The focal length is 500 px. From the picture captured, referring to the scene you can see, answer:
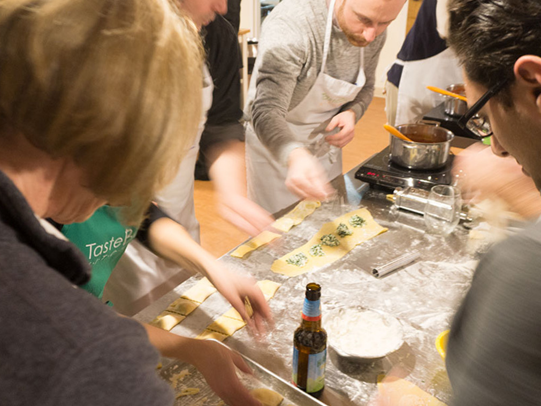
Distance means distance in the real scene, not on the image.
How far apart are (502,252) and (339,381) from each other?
2.09ft

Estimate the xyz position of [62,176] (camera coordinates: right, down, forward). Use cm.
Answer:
(-27, -3, 63)

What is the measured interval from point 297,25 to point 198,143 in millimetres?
730

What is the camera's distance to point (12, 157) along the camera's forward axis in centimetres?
57

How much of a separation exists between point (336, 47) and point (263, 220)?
1.12 m

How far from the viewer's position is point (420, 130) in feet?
7.41

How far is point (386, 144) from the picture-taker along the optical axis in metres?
5.13

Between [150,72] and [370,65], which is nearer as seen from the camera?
[150,72]

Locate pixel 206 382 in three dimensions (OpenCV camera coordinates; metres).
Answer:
(-0.15, 0.41, 1.15)

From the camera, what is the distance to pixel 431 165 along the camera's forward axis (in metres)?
2.10

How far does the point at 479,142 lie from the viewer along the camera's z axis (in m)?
2.56

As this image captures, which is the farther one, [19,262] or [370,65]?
[370,65]

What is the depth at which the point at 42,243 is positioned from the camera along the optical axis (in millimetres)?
539

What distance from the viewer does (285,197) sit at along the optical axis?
272 centimetres

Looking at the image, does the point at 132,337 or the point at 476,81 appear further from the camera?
the point at 476,81

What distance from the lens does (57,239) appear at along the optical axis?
0.55 metres

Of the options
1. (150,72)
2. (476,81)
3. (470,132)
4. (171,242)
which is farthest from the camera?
(470,132)

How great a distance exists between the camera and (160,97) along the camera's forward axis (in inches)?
23.1

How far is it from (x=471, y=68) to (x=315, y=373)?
0.69 metres

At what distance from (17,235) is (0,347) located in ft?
0.40

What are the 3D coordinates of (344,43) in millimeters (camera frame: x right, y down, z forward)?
(342, -746, 2379)

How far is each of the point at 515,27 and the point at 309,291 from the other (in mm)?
594

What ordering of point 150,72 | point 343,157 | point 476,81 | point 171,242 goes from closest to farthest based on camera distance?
point 150,72
point 476,81
point 171,242
point 343,157
